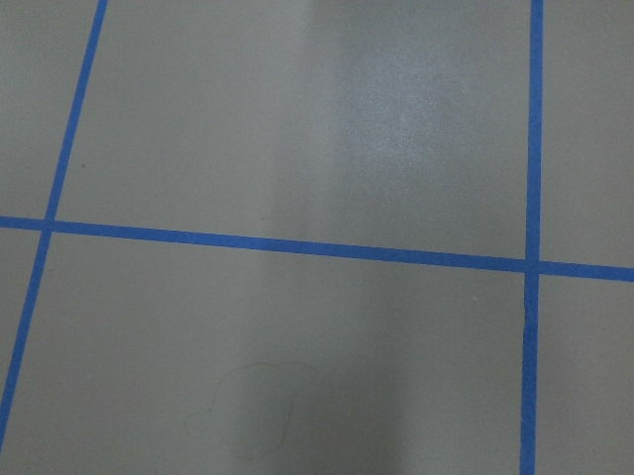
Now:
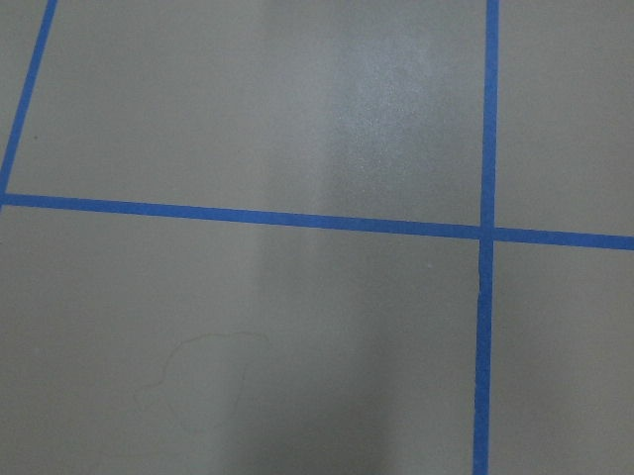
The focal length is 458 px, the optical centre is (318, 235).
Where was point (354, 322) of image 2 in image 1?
[400, 353]
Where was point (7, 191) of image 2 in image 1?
[56, 218]
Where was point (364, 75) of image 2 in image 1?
[407, 105]
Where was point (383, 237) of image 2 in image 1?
[428, 268]
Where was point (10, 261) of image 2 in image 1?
[61, 288]
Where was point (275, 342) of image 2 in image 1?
[322, 373]
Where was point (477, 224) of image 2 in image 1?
[522, 257]
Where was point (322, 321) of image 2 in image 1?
[368, 352]
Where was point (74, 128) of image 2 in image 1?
[121, 156]
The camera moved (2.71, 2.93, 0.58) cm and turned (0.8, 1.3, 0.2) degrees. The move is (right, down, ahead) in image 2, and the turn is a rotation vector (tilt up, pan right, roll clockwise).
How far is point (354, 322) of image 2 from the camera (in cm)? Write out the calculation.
In image 1: (400, 353)
Lens distortion: small
Without the rotation = (400, 353) rotated by (-0.8, -1.3, -0.2) degrees = (390, 359)
Disparity in y = 359 − 322 = 37 px
Pixels from centre = 359 − 235 = 124 px
Depth = (focal length × move down − pixels from centre × move ahead) / disparity = (458 × 2.93 − 124 × 0.58) / 37 = (1341.94 − 71.92) / 37 = 1270.02 / 37 = 34.3 cm
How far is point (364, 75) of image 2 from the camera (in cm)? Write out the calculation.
In image 1: (407, 105)
Lens distortion: small
Without the rotation = (407, 105) rotated by (-0.8, -1.3, -0.2) degrees = (396, 112)
Disparity in y = 112 − 75 = 37 px
Pixels from centre = 112 − 235 = -123 px
Depth = (focal length × move down − pixels from centre × move ahead) / disparity = (458 × 2.93 − (-123) × 0.58) / 37 = (1341.94 − (-71.34)) / 37 = 1413.28 / 37 = 38.2 cm
